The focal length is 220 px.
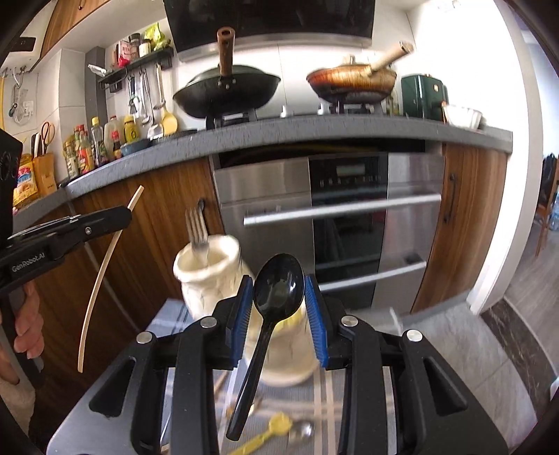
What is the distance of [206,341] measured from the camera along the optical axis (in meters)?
0.067

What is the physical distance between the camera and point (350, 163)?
0.433 meters

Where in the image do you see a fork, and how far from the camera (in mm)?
[197, 228], 265 mm

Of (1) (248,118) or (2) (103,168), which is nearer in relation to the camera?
(2) (103,168)

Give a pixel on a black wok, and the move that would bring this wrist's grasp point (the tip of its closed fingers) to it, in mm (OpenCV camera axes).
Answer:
[227, 91], offset (-133, -406, 351)

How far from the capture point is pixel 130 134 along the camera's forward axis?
775 millimetres

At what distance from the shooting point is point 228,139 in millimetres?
371

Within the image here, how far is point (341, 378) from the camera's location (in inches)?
8.55

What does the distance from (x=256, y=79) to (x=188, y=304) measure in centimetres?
56.8

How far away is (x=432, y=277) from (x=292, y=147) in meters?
0.646

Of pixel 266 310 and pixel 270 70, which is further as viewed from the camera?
pixel 270 70

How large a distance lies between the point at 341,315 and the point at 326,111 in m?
0.547

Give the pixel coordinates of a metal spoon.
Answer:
(302, 432)

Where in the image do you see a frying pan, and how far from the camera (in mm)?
(353, 82), 496 mm

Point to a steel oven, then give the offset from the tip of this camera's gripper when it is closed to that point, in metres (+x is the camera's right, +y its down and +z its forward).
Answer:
(349, 210), offset (0.151, -0.076, 0.300)

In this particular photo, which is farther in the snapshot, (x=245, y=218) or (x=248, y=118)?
(x=248, y=118)

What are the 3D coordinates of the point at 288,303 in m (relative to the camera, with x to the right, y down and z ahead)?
(0.007, 0.041, 0.115)

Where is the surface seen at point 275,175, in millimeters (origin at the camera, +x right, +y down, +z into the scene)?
(-3, -111, 436)

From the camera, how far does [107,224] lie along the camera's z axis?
4.74 inches

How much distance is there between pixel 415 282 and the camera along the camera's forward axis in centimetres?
60.9

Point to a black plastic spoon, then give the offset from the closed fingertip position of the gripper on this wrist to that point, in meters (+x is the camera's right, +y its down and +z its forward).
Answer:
[278, 287], offset (0.000, -0.004, -0.010)

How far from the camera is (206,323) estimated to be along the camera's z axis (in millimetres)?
75

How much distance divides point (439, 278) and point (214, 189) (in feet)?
2.634
